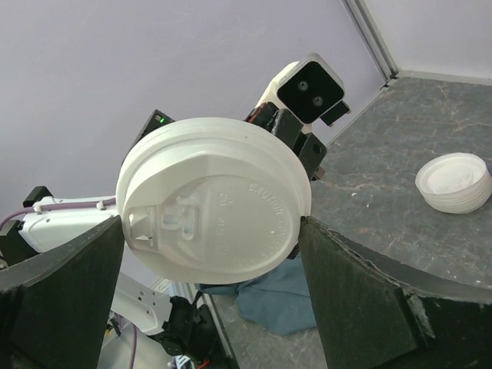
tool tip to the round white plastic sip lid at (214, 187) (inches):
0.9
